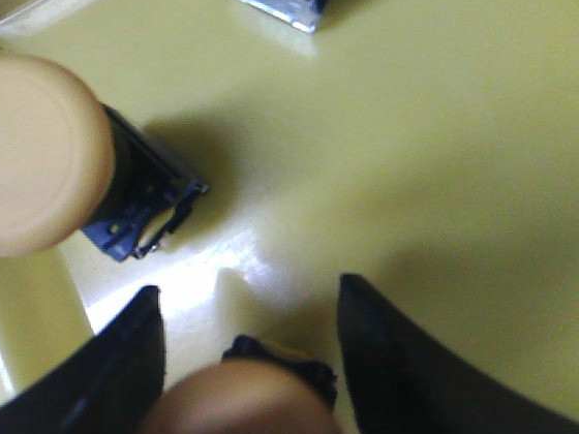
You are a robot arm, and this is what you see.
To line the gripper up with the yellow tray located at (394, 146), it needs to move 4.4cm to the right.
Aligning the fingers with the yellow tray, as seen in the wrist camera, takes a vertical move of 2.4cm up.
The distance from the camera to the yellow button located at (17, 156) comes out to 9.5cm.
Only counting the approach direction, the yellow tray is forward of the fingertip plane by 5.7cm.
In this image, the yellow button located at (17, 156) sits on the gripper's left.
